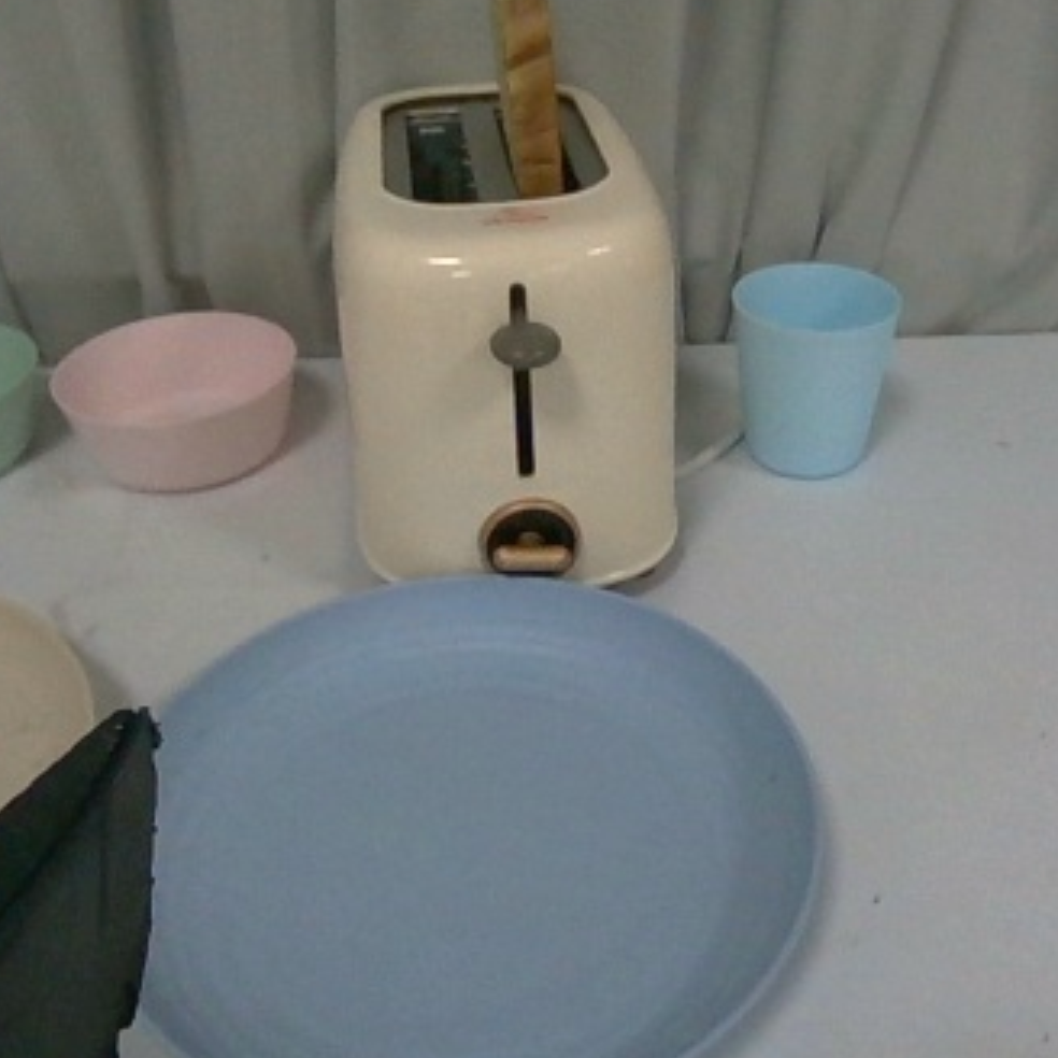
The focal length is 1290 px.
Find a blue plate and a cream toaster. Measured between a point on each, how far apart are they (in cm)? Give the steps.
Blue plate: pixel (491, 846), depth ≈ 42.1 cm
Cream toaster: pixel (504, 317), depth ≈ 46.1 cm
Gap in the image plane ≈ 17.7 cm
Depth gap = 46.1 - 42.1 = 4.0 cm
Distance = √(gap in the image plane² + depth gap²) = √(17.7² + 4.0²) = 18.1 cm
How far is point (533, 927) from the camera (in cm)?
39.3
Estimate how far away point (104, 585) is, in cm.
56.0
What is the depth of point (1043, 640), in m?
0.511
